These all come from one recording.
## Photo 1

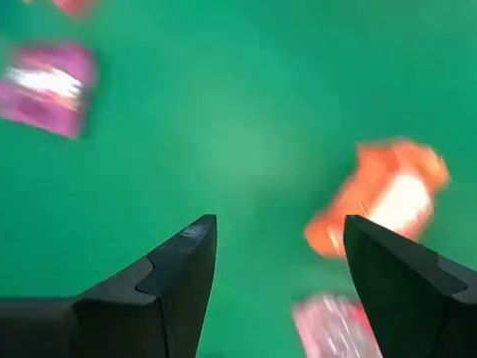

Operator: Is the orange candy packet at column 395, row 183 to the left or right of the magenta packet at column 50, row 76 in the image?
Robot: Right
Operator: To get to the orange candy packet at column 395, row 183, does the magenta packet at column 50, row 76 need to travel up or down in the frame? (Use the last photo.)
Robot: Down
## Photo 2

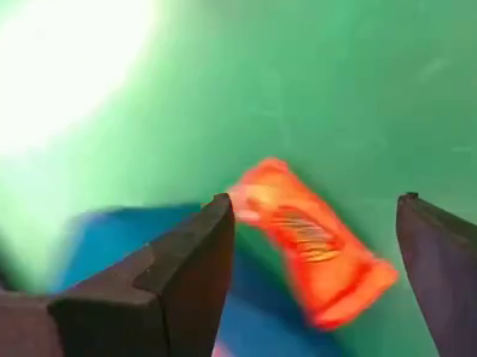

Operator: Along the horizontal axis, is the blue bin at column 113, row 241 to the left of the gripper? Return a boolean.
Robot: True
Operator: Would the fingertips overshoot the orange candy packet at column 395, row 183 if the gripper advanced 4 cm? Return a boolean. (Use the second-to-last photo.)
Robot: False
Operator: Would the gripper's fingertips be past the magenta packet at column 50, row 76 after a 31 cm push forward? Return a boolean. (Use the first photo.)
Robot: True
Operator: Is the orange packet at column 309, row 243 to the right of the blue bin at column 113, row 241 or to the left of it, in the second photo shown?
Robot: Right
